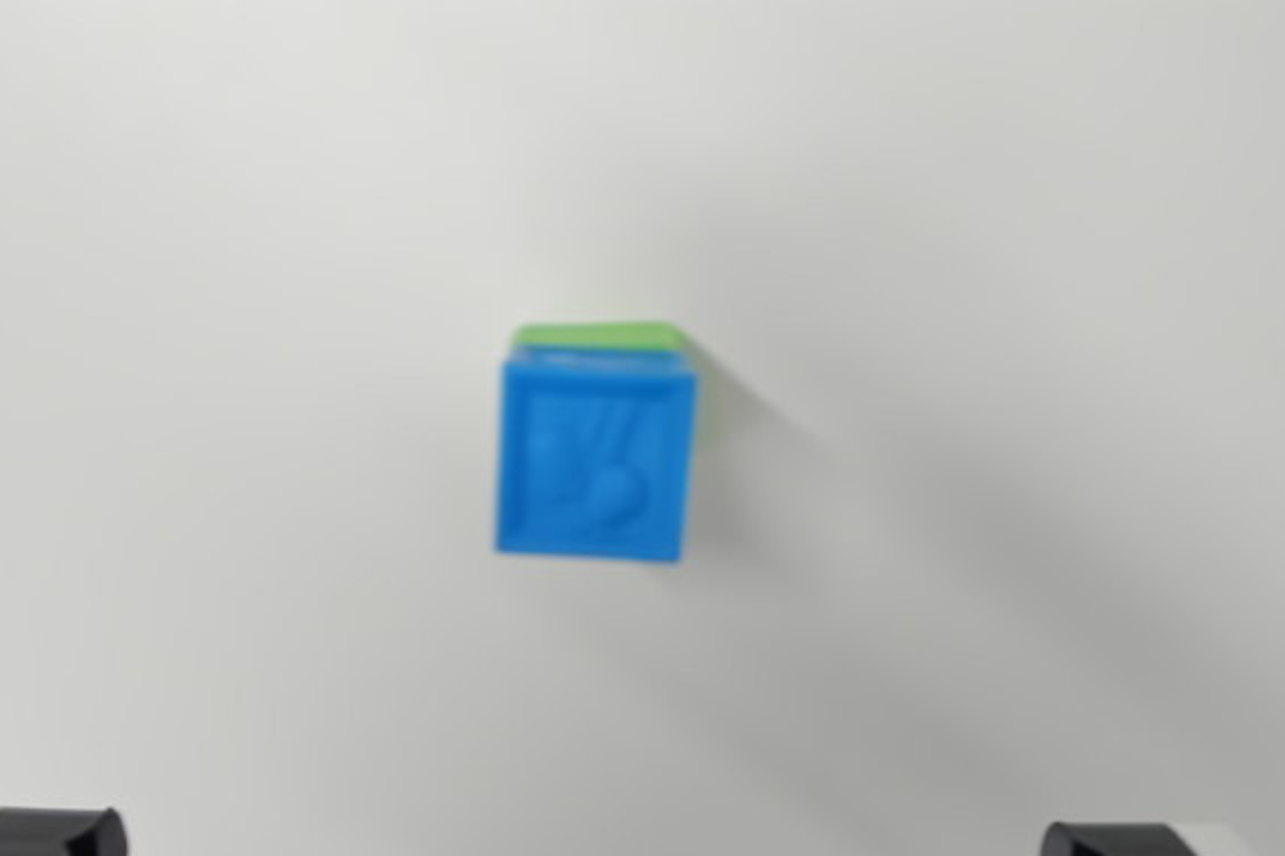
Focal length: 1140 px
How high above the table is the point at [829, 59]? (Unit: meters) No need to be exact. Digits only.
0.00

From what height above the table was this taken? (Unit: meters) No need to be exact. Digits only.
0.42

